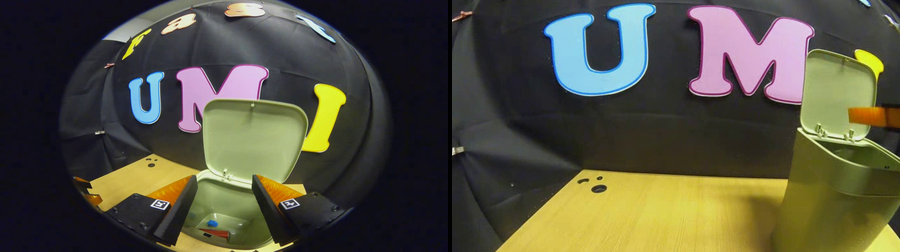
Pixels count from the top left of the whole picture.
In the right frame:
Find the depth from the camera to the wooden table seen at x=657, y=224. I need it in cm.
It's 46.2 centimeters away.
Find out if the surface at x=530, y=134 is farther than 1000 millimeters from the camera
No.
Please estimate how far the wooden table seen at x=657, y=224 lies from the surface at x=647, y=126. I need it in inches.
Straight line: 12.6 inches.
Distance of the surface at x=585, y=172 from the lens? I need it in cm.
Close to 75.2 centimeters.
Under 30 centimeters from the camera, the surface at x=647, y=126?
No.
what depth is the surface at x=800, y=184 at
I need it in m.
Estimated at 0.301 meters.
